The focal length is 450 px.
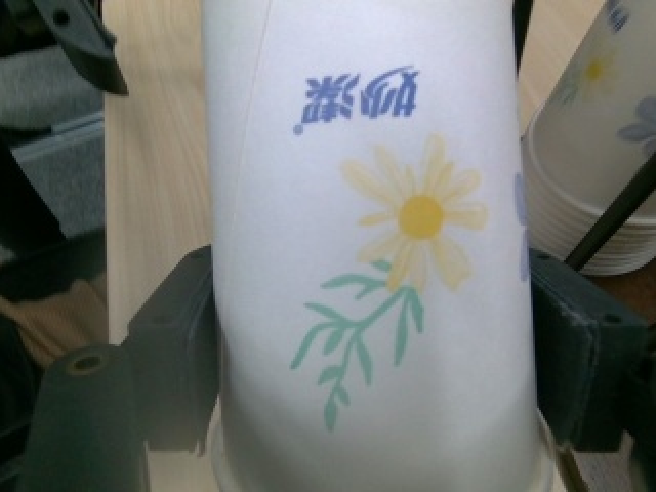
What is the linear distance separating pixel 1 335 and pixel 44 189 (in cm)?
109.9

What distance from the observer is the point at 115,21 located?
1.177ft

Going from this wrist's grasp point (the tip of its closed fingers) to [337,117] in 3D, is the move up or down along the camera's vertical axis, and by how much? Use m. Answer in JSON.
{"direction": "up", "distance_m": 0.024}

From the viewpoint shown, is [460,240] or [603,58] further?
[603,58]

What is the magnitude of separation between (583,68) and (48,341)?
0.35 meters

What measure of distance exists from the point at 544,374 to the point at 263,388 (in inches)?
1.77

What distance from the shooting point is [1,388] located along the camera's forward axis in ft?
0.92

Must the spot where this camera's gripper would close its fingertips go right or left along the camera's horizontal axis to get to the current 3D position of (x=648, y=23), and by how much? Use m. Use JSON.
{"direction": "right", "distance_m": 0.076}

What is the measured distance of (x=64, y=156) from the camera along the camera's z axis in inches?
50.49

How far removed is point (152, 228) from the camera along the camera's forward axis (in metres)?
0.25

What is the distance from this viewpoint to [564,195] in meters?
0.17

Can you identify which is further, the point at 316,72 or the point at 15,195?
the point at 15,195

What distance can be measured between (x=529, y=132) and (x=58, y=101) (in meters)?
1.60

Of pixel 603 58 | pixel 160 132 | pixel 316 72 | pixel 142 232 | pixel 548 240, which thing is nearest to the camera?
pixel 316 72

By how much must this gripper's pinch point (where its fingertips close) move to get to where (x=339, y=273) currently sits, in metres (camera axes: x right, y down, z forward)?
(-0.007, -0.005, -0.057)

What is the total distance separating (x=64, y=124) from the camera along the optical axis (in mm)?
1353

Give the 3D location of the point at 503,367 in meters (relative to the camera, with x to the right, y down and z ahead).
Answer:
(0.024, 0.017, 0.060)

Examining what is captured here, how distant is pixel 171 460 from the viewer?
0.19 m

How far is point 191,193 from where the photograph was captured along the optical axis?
0.853 ft

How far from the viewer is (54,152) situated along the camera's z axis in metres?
1.29

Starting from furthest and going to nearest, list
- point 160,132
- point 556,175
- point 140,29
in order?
point 140,29 → point 160,132 → point 556,175

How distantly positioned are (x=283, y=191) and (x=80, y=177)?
1375 millimetres

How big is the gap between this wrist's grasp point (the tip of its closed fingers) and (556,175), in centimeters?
9.9

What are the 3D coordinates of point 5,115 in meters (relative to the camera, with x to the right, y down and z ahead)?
(-1.037, -0.419, 1.414)

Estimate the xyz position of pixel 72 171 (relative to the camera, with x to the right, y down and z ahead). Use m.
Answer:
(-0.721, -0.212, 1.248)

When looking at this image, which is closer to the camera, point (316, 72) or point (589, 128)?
point (316, 72)

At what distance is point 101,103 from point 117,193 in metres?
1.32
